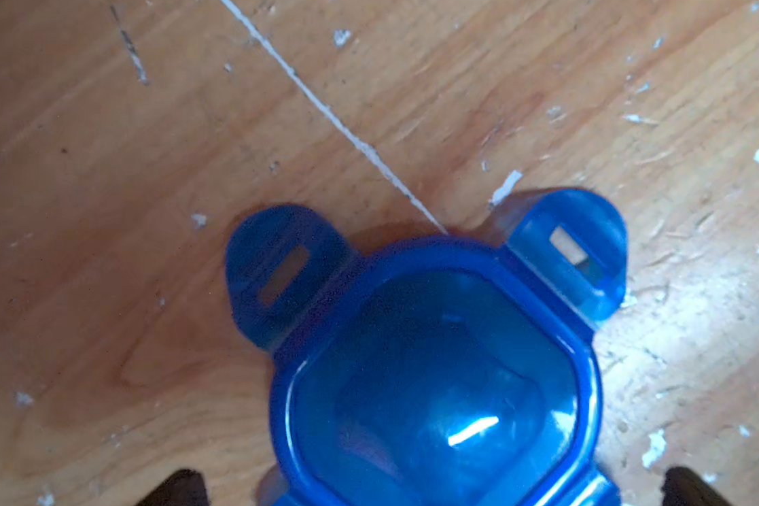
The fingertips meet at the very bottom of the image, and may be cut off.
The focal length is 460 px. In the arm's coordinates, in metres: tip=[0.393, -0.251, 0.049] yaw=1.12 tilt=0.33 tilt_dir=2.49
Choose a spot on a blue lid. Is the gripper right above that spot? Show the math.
Blue lid: at (437, 385)
Going straight down, the gripper lands at: (428, 429)
Error right in the picture ≈ 0.002 m
Error up in the picture ≈ 0.011 m
Picture right, in the arm's axes = (cos(yaw), sin(yaw)) = (cos(1.12), sin(1.12)) = (0.436, 0.900)
Picture up, in the arm's axes = (-sin(yaw), cos(yaw)) = (-0.900, 0.436)
Move = error right × picture right + error up × picture up = 0.002 × (0.436, 0.900) + 0.011 × (-0.900, 0.436) = (-0.009, 0.007) m
New position = tip + move = (0.393, -0.251) + (-0.009, 0.007) = (0.384, -0.244) m
Length of the move = √((-0.009)² + 0.007²) = 0.011 m
Lined up (within 0.02 m)? 0.011 < 0.02, so yes
